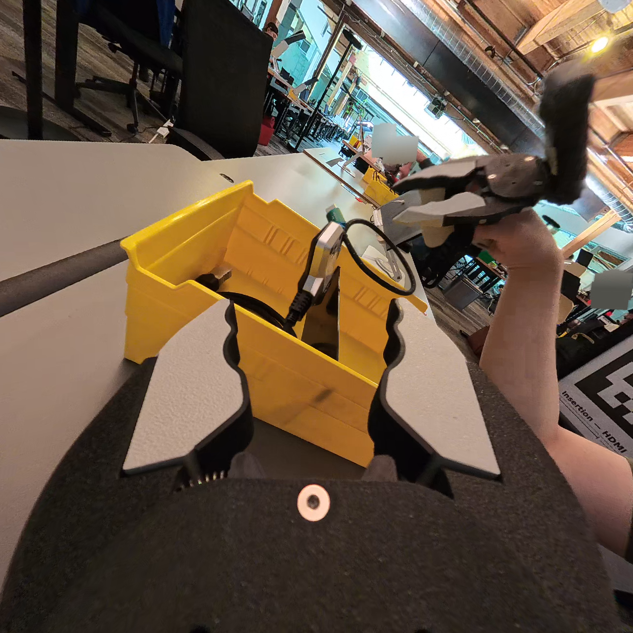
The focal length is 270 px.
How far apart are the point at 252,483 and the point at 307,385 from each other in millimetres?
129

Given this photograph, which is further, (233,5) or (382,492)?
(233,5)

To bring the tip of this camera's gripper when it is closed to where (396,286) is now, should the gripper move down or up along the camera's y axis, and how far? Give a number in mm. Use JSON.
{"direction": "up", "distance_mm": 32}

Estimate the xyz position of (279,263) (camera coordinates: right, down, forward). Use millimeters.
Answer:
(-47, -67, 338)

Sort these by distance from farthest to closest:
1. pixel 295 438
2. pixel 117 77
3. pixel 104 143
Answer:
pixel 117 77 → pixel 104 143 → pixel 295 438

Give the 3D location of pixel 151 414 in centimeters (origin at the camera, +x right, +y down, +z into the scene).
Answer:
(-4.3, 2.6, 6.9)

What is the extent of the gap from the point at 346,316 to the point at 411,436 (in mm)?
313

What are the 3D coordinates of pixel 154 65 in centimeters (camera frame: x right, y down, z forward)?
(-115.1, -178.2, 188.3)

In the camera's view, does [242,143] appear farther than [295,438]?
Yes

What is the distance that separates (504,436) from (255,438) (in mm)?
185

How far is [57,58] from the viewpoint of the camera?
5.071ft

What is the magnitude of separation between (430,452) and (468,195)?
1.019ft

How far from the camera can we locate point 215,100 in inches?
39.26

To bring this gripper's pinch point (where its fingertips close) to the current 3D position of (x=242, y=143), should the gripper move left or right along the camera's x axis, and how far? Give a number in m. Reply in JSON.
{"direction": "left", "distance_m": 0.338}

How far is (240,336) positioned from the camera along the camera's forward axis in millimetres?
159

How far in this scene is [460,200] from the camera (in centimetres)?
28.7

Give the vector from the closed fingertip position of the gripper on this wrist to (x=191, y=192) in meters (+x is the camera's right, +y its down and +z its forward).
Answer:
(-0.200, -0.191, 0.281)

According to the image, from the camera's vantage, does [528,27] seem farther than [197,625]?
Yes

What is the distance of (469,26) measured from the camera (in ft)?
13.711

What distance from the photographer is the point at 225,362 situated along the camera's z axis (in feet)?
0.282

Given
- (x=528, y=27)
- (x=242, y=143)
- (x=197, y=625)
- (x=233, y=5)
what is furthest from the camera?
(x=528, y=27)

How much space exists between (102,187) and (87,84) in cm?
260.7

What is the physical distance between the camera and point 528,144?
4.868 m

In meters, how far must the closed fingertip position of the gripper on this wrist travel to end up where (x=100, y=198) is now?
0.305

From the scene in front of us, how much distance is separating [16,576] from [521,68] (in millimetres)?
6775

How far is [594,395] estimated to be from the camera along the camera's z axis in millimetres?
618

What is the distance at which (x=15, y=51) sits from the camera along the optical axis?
185.5 cm
